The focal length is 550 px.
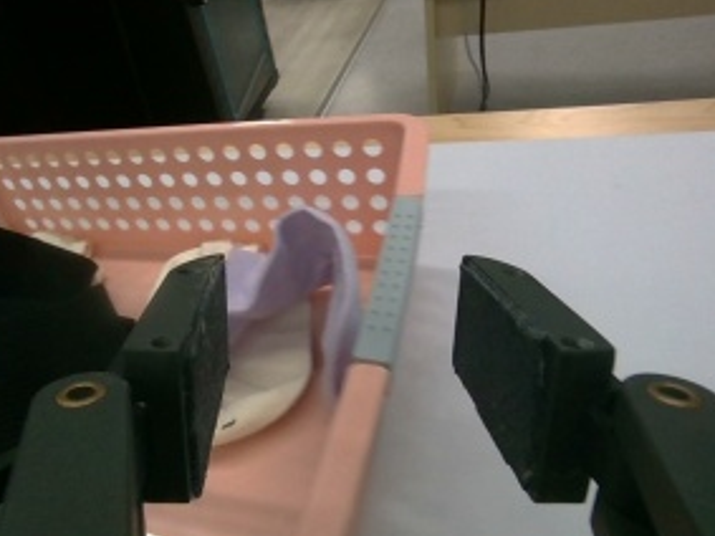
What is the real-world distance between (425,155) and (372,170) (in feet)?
0.15

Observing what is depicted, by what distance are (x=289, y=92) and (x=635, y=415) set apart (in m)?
2.18

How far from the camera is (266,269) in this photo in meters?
0.22

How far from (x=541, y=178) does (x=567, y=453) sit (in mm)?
288

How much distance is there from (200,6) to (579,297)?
4.683ft

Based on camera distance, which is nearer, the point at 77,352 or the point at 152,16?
the point at 77,352

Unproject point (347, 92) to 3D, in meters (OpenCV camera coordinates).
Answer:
(-0.042, -0.645, 2.025)

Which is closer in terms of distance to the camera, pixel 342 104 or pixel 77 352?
pixel 77 352

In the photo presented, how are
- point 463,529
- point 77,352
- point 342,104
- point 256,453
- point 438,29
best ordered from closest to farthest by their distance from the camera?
point 463,529 → point 256,453 → point 77,352 → point 438,29 → point 342,104

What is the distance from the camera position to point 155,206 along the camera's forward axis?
0.31 meters

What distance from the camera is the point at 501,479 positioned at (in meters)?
0.21

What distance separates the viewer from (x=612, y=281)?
274mm

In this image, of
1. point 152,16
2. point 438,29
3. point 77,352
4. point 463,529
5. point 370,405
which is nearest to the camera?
point 370,405

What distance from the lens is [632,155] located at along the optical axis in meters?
0.35

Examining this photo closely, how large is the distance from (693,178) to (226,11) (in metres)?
1.57

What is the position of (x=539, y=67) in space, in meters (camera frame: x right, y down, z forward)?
(0.630, -0.704, 1.996)

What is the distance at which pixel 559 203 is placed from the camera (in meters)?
0.32

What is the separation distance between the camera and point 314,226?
215 mm

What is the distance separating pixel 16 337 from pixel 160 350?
0.717 ft

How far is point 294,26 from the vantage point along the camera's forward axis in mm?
2675

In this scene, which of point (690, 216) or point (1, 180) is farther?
point (1, 180)

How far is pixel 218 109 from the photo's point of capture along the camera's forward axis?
1.50 metres

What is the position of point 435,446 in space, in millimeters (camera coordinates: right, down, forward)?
(30, 71, 221)
